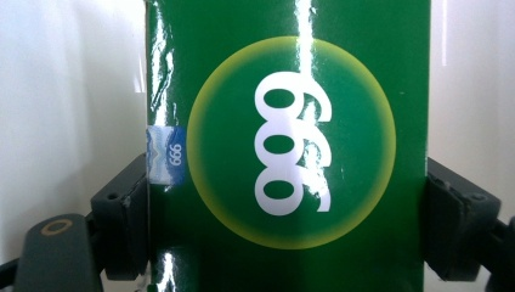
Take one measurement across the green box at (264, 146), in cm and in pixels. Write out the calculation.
Actual size ≈ 7.8 cm
Opposite edges: (148, 146), (425, 146)
Size in pixels = 425 - 148 = 277 px
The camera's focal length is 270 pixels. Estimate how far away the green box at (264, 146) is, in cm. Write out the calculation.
Distance = focal length × actual size / size in pixels = 270 × 7.8 / 277 = 7.6 cm
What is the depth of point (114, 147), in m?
0.177
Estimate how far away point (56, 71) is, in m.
0.170
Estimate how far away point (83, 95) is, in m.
0.172
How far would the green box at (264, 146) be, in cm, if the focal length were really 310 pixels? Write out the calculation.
Distance = focal length × actual size / size in pixels = 310 × 7.8 / 277 = 8.7 cm
